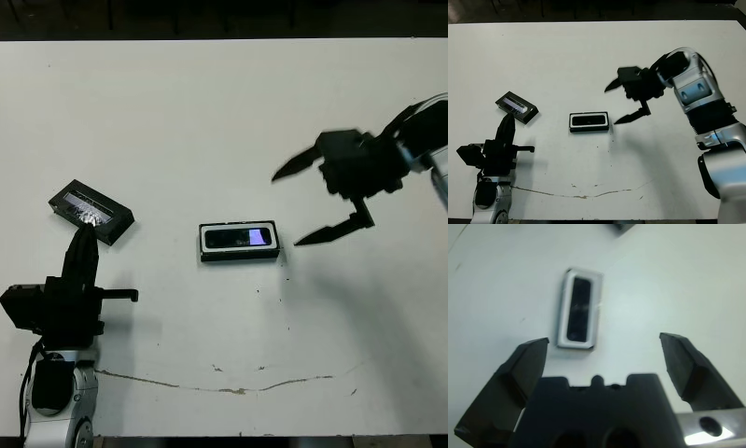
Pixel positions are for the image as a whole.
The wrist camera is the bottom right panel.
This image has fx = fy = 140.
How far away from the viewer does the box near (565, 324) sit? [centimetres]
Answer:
Around 16.5cm
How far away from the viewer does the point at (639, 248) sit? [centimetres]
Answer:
Around 23.5cm
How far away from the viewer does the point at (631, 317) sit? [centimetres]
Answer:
Around 21.5cm
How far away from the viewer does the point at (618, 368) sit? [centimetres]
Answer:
Around 19.9cm
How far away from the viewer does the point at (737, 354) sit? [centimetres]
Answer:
Around 26.5cm
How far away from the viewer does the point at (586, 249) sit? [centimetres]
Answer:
Around 21.0cm
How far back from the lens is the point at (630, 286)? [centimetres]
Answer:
Around 22.2cm
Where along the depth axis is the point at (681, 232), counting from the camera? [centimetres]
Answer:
Around 26.7cm
